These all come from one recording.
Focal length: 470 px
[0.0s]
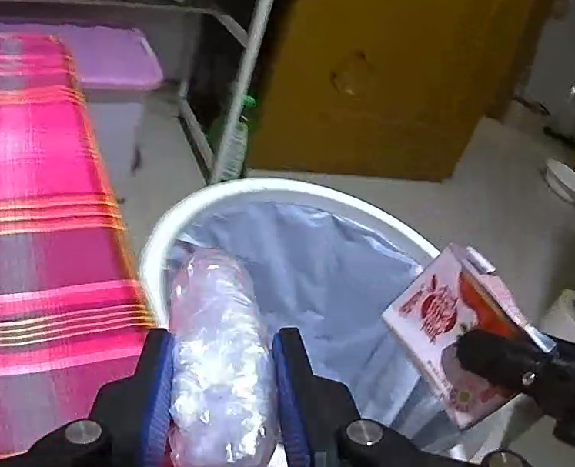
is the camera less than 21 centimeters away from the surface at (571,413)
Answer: yes
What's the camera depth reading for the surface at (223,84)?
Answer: 116.2 centimeters
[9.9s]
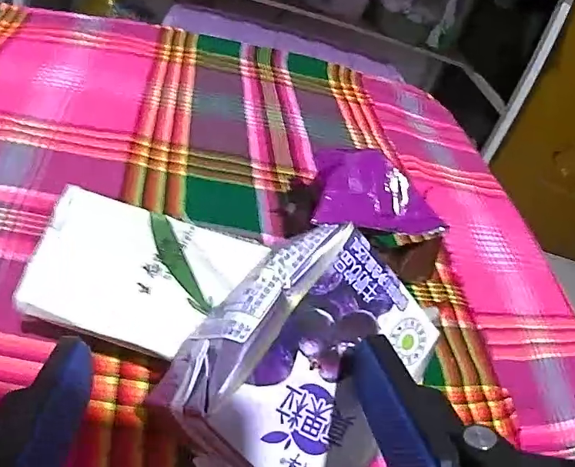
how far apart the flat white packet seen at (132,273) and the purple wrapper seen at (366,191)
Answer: 10.5 centimeters
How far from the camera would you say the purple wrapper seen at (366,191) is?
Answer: 19.9 centimeters
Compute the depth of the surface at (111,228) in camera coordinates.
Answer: 13.9 centimeters
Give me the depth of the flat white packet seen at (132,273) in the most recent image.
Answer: 14.1 centimeters
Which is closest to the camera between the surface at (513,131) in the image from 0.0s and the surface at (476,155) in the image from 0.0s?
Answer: the surface at (476,155) in the image from 0.0s
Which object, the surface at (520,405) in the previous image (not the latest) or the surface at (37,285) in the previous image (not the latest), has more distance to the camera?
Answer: the surface at (520,405) in the previous image (not the latest)
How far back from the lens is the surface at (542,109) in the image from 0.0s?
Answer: 290.8 centimeters
